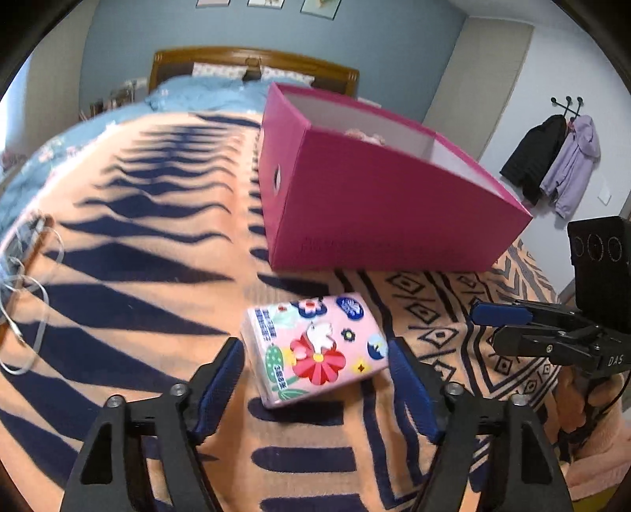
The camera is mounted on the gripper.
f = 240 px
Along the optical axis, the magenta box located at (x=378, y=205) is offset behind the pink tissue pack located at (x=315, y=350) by 3.3 cm.
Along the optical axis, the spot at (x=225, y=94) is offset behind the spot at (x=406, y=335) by 78.8 cm.
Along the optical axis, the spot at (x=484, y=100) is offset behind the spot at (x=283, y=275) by 103.8 cm.
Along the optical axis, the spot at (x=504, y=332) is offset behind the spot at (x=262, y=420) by 4.9 cm.
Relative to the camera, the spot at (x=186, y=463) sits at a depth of 4.2 cm.
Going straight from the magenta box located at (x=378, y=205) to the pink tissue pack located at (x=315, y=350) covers 9.7 cm.
